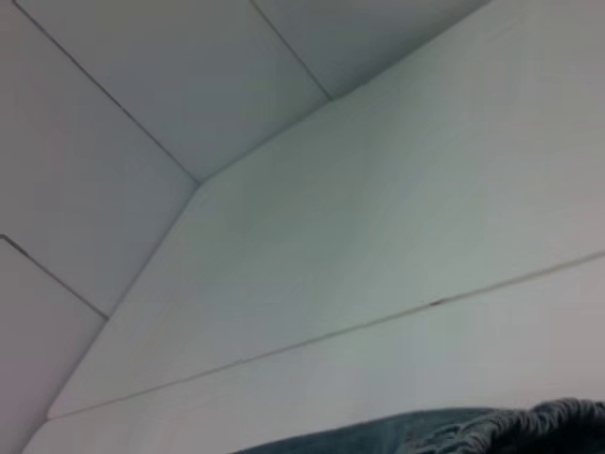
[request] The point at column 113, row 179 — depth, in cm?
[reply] 109.8 centimeters
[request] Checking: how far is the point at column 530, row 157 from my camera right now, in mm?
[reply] 495 millimeters
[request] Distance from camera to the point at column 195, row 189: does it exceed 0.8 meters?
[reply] Yes
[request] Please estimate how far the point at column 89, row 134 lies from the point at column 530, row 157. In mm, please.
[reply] 853 millimeters
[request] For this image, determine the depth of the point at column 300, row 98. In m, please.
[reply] 1.043 meters
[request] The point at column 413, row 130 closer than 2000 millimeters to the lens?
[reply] Yes
